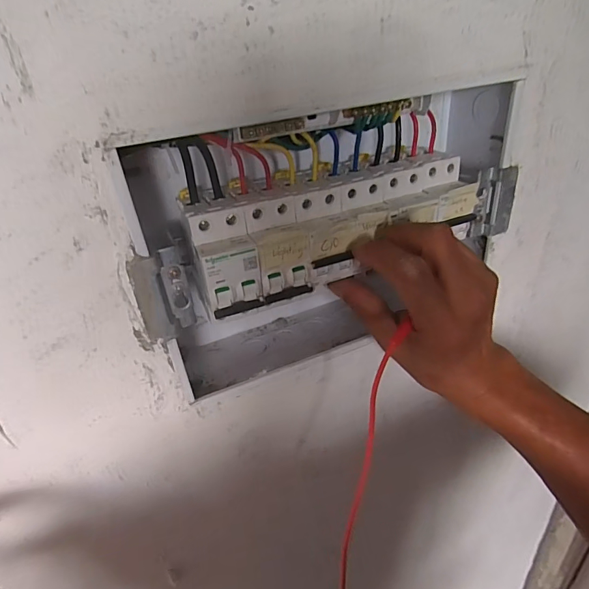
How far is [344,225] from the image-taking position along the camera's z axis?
0.922 ft

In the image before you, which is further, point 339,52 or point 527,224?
point 527,224

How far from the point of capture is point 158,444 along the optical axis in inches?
11.97

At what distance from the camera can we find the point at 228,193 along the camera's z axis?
29.0cm

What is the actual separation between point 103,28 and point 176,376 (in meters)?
0.202

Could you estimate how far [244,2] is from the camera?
0.671ft

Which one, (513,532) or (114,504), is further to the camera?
(513,532)

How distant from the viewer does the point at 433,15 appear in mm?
246

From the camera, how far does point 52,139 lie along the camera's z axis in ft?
0.640

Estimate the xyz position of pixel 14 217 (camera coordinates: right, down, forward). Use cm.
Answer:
(-13.9, -3.8, 20.3)

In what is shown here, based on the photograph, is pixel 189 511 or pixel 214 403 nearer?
pixel 214 403

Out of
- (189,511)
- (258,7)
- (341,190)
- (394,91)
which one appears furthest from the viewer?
(189,511)

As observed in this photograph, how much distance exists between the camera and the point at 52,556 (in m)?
0.307

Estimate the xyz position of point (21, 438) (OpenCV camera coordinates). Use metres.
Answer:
(-0.170, 0.090, 0.255)

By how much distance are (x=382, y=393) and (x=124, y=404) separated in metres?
0.239

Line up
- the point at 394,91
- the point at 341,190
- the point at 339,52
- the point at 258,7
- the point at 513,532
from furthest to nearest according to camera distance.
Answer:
the point at 513,532 > the point at 341,190 > the point at 394,91 > the point at 339,52 > the point at 258,7

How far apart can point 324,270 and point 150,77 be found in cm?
15.8

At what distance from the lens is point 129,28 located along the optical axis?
0.189 m

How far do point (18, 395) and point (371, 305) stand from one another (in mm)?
232

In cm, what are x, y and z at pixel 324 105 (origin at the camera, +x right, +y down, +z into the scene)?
(1.8, -11.0, 24.0)

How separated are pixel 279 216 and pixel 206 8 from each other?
0.400 ft

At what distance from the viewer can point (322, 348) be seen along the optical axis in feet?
1.153

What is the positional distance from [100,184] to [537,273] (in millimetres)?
394
